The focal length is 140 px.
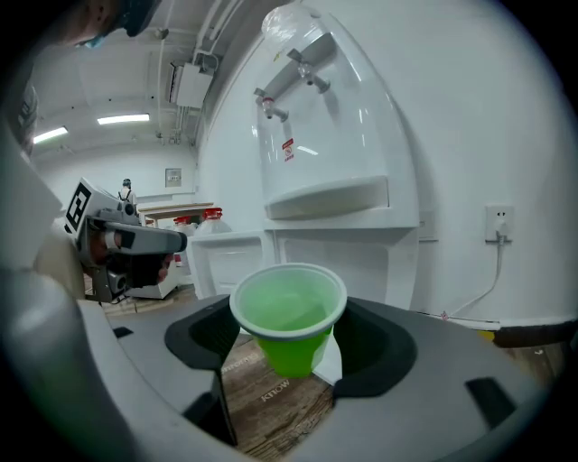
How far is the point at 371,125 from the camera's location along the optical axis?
0.133 meters

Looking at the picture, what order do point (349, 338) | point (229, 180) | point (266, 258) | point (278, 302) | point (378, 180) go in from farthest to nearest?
point (229, 180), point (266, 258), point (378, 180), point (278, 302), point (349, 338)

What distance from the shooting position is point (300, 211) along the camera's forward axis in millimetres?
203

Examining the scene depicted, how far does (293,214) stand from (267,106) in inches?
9.19

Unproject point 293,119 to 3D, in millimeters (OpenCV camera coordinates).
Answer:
(12, -229, 242)

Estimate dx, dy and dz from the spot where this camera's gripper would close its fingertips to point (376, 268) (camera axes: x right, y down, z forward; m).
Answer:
(0.140, 0.008, 0.076)

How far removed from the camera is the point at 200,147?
8.892 ft

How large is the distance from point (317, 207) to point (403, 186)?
0.340 ft

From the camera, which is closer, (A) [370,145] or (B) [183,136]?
(A) [370,145]

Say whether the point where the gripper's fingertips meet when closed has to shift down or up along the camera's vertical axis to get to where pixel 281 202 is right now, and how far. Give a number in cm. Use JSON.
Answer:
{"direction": "up", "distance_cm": 9.3}

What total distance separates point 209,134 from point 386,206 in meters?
2.976

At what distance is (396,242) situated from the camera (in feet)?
0.505

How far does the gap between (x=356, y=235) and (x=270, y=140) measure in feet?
0.960

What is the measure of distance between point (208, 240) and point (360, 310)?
42.7cm

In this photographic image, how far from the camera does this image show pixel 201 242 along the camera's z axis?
386mm

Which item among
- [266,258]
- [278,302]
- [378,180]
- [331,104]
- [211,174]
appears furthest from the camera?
[211,174]

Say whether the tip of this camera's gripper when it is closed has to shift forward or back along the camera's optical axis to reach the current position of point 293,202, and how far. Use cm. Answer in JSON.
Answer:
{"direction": "forward", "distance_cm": 8.4}

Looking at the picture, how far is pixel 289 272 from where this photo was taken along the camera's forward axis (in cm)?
9.9

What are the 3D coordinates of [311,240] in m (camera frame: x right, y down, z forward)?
(0.045, 0.024, 0.268)

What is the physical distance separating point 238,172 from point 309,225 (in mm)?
1101

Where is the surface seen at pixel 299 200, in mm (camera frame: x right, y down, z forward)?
(15, -38, 182)

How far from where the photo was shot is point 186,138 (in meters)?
3.017

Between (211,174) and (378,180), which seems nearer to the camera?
(378,180)

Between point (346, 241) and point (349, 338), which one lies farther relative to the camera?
point (346, 241)

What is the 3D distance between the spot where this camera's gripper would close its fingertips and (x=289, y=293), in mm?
14

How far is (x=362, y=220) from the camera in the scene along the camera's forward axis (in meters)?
0.148

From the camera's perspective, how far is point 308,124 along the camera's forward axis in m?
0.219
